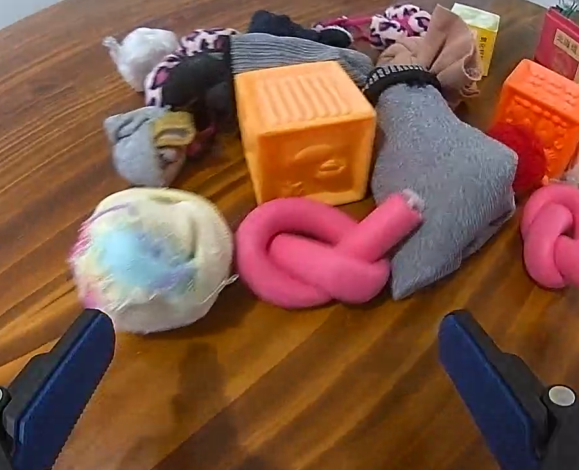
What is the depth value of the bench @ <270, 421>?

~13.2 centimetres

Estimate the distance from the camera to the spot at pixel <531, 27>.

~38.2 centimetres

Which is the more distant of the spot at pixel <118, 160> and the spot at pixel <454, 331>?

The spot at pixel <118, 160>

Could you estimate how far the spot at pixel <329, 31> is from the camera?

~25.2 centimetres

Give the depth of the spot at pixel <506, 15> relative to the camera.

~40.5 centimetres

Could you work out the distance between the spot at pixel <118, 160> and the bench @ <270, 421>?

~14.9 centimetres

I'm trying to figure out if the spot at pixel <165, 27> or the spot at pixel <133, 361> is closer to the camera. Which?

The spot at pixel <133, 361>

